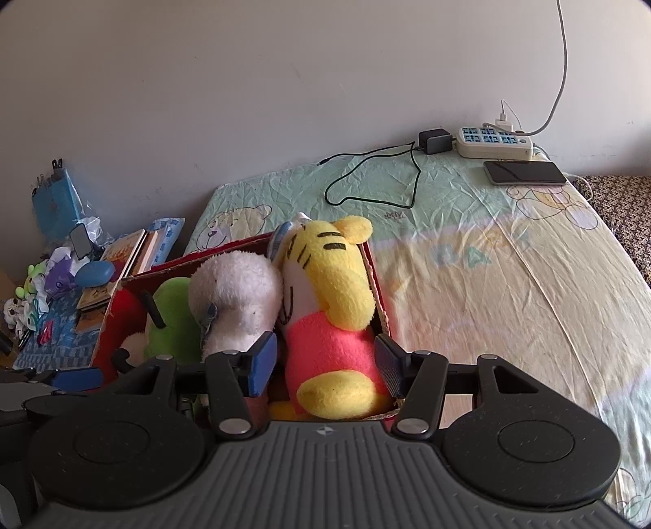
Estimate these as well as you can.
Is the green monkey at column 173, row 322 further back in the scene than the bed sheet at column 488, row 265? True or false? false
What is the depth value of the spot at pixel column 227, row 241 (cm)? 53.4 cm.
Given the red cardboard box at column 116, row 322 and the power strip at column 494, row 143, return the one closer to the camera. The nearer one is the red cardboard box.
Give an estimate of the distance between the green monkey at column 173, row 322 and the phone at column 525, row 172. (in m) roughly 0.603 m
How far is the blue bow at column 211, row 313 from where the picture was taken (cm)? Looks like 20.2 cm.
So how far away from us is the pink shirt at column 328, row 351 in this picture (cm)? That's 19.3 cm.
